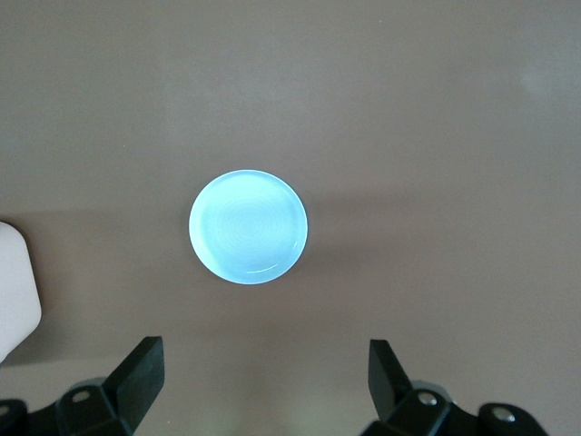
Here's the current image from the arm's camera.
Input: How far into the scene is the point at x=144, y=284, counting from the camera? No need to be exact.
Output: 58 centimetres, roughly.
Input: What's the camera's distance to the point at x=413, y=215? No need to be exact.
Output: The depth is 58 centimetres.
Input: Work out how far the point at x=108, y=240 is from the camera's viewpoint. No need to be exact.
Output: Close to 57 centimetres.
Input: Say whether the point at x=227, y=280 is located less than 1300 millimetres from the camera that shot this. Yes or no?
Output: Yes.
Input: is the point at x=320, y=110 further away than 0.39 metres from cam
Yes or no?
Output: Yes.
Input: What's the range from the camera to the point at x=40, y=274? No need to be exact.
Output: Approximately 57 centimetres.
